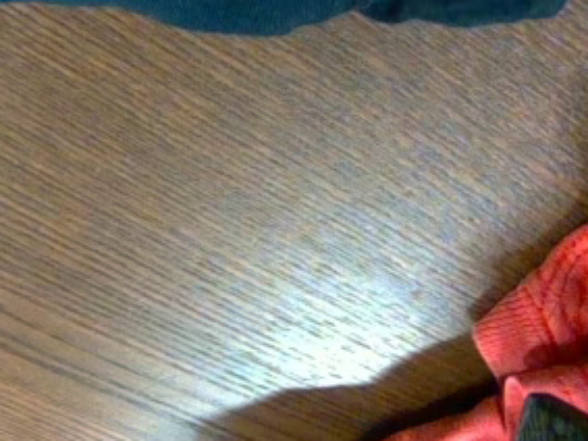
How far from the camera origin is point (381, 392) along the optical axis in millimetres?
201

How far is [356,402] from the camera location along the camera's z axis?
0.20m

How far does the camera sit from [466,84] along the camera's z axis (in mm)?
154

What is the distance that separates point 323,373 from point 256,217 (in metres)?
0.06

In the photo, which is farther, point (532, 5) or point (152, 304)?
point (152, 304)

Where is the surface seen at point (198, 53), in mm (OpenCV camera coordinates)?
(-21, -36, 143)

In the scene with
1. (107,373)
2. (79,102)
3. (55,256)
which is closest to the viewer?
(79,102)

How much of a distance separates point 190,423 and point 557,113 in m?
0.13

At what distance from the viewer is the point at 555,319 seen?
7.01 inches

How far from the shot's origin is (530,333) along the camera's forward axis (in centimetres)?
18.1

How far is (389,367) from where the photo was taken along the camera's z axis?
196 mm

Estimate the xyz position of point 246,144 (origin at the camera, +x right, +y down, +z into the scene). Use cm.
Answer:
(-1.1, -1.8, 15.6)

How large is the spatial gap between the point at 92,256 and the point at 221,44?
0.06m

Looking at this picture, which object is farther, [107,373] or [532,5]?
[107,373]

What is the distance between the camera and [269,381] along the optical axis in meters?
0.20

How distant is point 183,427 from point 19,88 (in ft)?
0.37

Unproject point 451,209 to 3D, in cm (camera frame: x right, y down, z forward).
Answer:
(3.7, -0.3, 17.1)

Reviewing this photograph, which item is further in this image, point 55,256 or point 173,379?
point 173,379

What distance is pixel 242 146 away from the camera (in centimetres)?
15.6

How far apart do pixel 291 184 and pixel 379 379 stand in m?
0.07

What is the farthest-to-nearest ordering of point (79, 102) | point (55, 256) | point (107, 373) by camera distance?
1. point (107, 373)
2. point (55, 256)
3. point (79, 102)

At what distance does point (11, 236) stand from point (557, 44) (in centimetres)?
13.3

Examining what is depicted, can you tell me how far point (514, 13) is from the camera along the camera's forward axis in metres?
0.09
